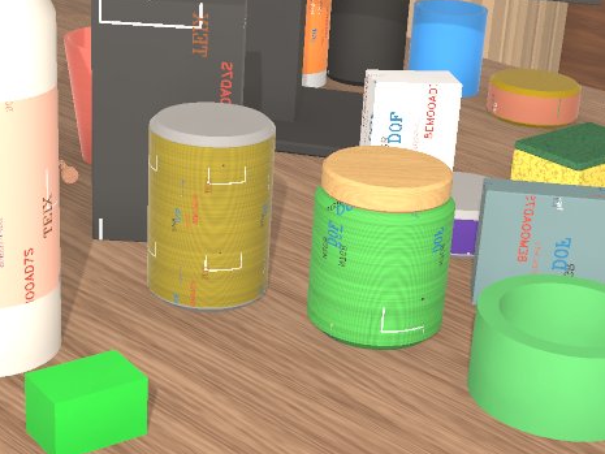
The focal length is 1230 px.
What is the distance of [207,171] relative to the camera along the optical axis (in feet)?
2.273

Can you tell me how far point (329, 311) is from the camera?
2.286 ft

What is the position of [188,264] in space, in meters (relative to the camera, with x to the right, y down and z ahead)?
(-0.067, 0.022, 0.716)

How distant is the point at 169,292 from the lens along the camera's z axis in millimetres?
728

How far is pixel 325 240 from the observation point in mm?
686

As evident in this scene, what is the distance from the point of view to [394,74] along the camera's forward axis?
94.8 cm

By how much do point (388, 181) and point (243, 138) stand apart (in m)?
0.087

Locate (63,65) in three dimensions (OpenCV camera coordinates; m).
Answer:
(-0.235, -0.158, 1.208)

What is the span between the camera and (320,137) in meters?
1.019

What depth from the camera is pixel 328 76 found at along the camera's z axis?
4.004 feet

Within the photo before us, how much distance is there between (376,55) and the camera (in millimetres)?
1189

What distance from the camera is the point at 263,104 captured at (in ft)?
3.452

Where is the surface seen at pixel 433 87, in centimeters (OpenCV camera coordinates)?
(10.0, -10.6, 93.3)

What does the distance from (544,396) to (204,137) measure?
0.234 m
